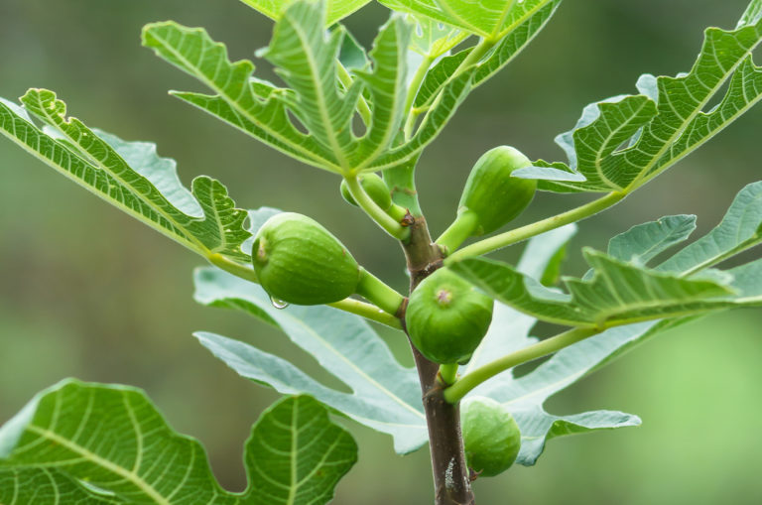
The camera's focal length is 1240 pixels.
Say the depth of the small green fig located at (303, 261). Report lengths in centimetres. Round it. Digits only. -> 43
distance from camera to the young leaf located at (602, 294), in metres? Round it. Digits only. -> 0.39
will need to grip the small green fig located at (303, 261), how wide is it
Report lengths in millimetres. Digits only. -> 30
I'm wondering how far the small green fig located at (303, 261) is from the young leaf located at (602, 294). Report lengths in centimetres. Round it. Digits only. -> 11
